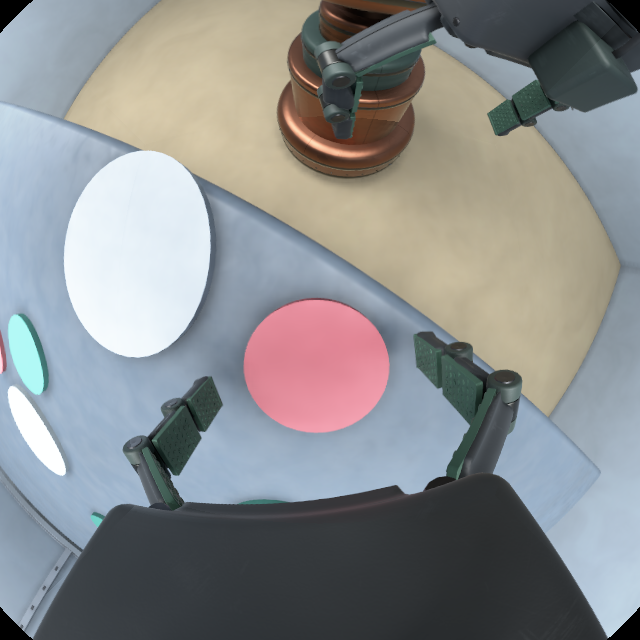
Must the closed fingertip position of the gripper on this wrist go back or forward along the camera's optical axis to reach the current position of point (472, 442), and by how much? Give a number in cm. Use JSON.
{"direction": "back", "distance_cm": 10.4}

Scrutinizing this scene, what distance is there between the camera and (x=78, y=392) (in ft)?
0.69

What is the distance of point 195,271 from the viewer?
0.17 meters

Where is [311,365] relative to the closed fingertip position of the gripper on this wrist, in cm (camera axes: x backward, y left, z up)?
(-2.1, 0.1, 0.2)

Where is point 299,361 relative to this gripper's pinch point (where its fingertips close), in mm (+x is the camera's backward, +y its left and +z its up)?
(-20, 10, 5)

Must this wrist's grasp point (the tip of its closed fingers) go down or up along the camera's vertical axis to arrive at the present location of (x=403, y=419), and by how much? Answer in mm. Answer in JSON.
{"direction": "down", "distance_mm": 54}

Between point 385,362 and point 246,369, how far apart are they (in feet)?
0.34

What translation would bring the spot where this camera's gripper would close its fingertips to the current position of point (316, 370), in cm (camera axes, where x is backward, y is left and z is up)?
(-2.2, -0.2, -0.2)

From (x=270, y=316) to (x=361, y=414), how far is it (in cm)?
10.6

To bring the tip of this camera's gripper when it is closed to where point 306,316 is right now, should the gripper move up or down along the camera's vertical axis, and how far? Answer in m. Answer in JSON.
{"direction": "up", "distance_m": 0.038}

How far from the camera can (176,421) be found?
11.4 centimetres

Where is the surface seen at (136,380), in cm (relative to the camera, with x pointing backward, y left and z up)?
(-20.4, 17.9, -5.9)

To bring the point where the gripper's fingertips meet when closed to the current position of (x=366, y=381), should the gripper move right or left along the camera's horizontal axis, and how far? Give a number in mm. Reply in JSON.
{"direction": "right", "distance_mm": 40}

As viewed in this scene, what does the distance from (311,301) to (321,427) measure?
4.09 inches

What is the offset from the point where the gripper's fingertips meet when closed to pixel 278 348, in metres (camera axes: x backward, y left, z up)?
(-0.017, 0.025, 0.015)

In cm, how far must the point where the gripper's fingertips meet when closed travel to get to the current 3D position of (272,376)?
3.9

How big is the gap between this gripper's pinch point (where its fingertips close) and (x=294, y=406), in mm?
46

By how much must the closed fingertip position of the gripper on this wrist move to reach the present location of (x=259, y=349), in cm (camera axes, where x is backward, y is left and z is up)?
(-1.8, 3.9, 1.4)

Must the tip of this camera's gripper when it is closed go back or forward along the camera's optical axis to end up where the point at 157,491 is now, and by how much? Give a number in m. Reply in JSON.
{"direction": "back", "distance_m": 0.103}

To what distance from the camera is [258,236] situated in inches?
6.95
